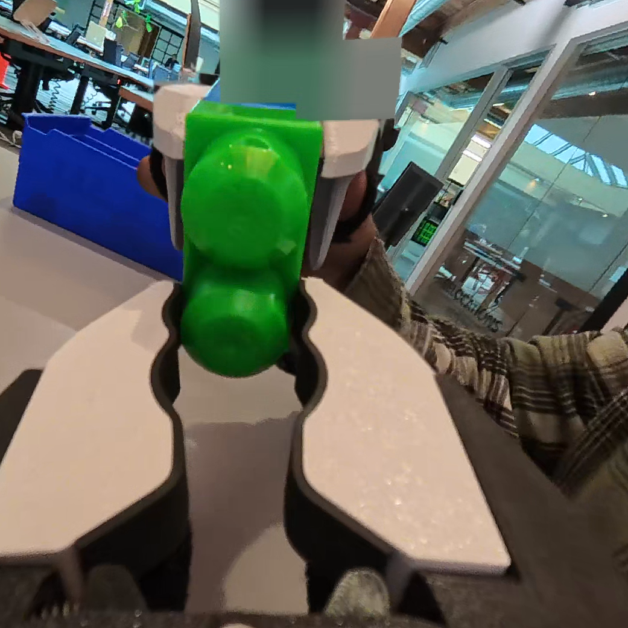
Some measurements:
Input: I wonder if the spot at (383, 341) is further away from the camera than the spot at (476, 71). Write 1 for yes and 0 for no.
Output: 0
Input: How far do you reckon the spot at (476, 71) is from the spot at (487, 181) in cm? Reply in plain English.
Output: ~159 centimeters
Input: How far into the scene is the spot at (550, 304), counting from the camera in cm? Reply in plain English.
Output: 358 centimeters or so.
Input: Along the viewing direction, how far away is the spot at (18, 129) in cm? Reply in plain English.
Output: It's 361 centimeters away.
Input: depth of the spot at (259, 318)
I need it in cm. Reply in plain English.
Output: Looks like 11 centimeters.
Input: In this image, is the spot at (514, 217) over 900 centimeters away from the camera? Write 1 for yes and 0 for no.
Output: 0
Input: Depth to the spot at (487, 181), please. I need it in cm. Reply in plain English.
Output: 425 centimeters, roughly.
Input: How far apart, point to point, are the spot at (259, 318) and the spot at (514, 217) in cm? Reply in plain English.
Output: Roughly 461 centimeters in a straight line.
